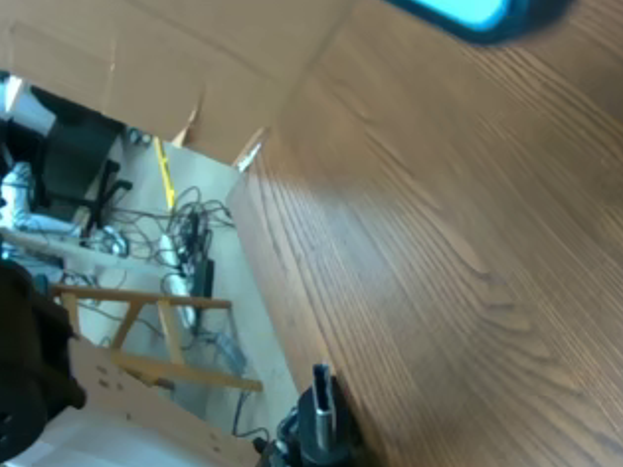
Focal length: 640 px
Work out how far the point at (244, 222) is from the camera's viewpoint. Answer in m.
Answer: 0.913 meters
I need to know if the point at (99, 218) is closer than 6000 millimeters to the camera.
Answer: Yes
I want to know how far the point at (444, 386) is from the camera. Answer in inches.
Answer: 21.8 inches
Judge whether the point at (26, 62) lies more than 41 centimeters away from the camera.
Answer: Yes
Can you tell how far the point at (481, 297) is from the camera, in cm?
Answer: 54.8 centimeters
